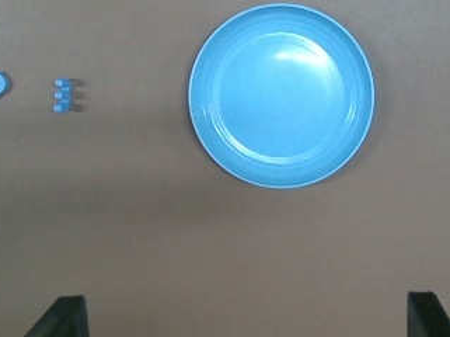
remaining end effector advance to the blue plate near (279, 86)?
43.8 centimetres

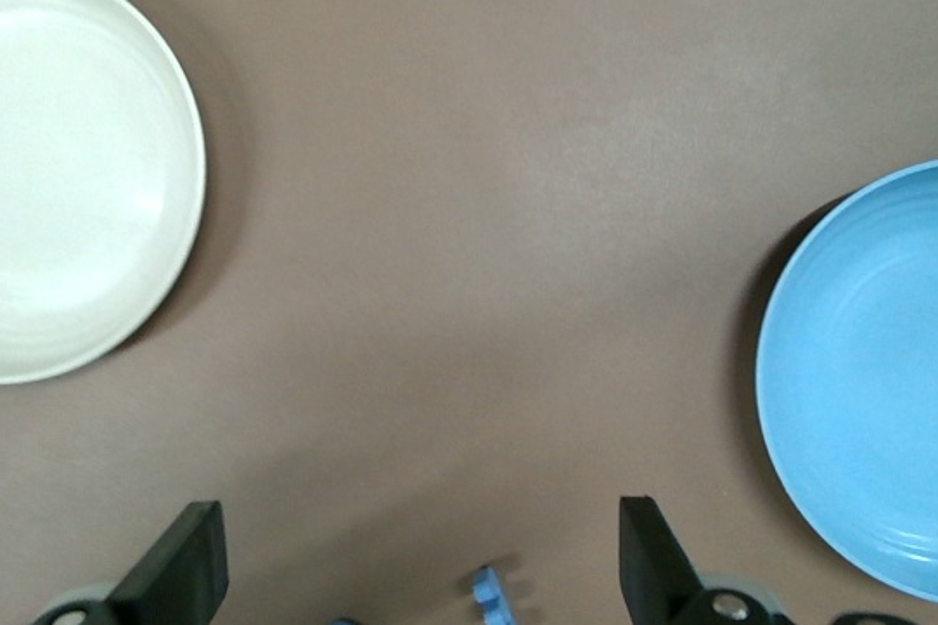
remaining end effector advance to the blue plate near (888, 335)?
14.9 centimetres

